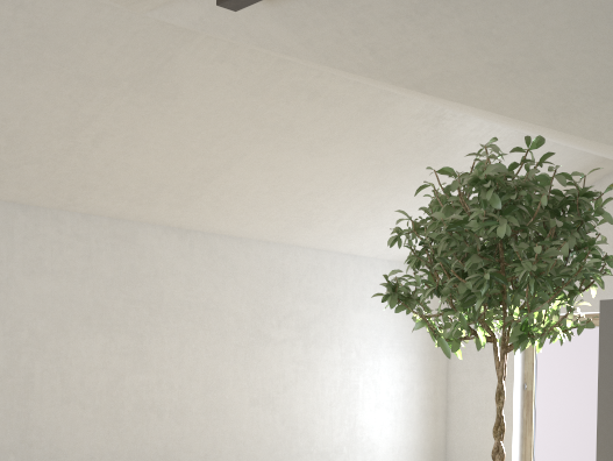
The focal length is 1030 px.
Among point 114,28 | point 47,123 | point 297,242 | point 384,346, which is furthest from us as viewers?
point 384,346

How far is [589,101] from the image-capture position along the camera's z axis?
21.5ft

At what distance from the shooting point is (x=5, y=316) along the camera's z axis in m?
8.74

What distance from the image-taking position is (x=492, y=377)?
1204 cm

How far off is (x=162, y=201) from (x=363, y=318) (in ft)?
10.3

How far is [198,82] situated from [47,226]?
2109 mm

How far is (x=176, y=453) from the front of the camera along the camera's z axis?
383 inches

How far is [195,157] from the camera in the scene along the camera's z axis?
8985 mm

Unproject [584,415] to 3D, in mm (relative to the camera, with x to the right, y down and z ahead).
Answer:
(3071, 2026, 11299)

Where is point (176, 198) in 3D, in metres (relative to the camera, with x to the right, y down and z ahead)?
(-1.19, -0.28, 9.54)

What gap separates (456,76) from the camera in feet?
22.1

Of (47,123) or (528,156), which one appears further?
(528,156)

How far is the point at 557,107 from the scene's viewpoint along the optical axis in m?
6.70

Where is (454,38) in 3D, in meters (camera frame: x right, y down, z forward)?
(0.87, -1.11, 6.41)

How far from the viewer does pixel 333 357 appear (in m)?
11.3

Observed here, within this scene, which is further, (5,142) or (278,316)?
(278,316)

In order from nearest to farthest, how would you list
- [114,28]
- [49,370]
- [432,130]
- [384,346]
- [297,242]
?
[114,28] → [49,370] → [432,130] → [297,242] → [384,346]

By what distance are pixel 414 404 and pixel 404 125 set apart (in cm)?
405

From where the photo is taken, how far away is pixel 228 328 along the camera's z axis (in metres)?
10.3

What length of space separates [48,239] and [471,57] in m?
4.31

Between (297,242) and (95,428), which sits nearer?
(95,428)

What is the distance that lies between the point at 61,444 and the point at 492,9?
5.29 meters

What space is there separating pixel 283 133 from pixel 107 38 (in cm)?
208
